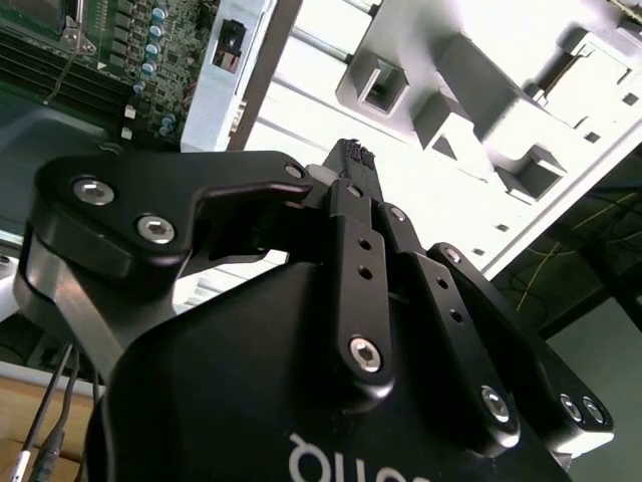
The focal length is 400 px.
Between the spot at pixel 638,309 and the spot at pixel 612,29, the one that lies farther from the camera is the spot at pixel 638,309.
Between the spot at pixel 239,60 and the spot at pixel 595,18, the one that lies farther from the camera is the spot at pixel 595,18.
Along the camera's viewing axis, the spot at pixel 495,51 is 312 mm out.
